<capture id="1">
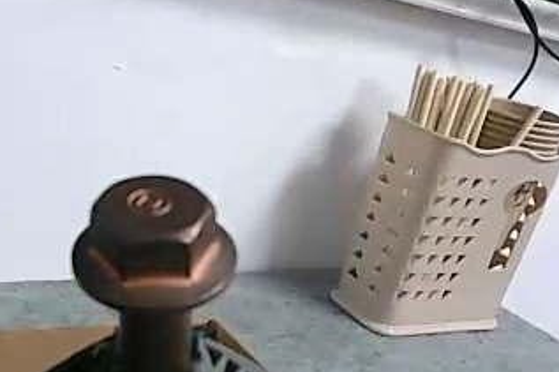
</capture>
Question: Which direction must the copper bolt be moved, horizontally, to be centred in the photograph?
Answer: right

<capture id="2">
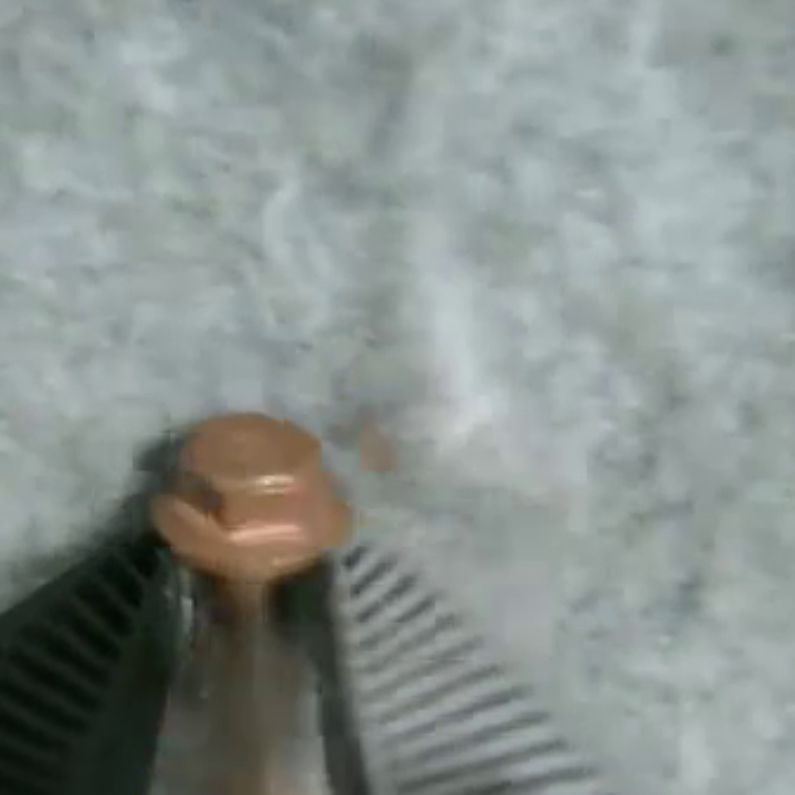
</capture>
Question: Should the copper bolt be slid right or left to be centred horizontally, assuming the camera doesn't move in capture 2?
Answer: right

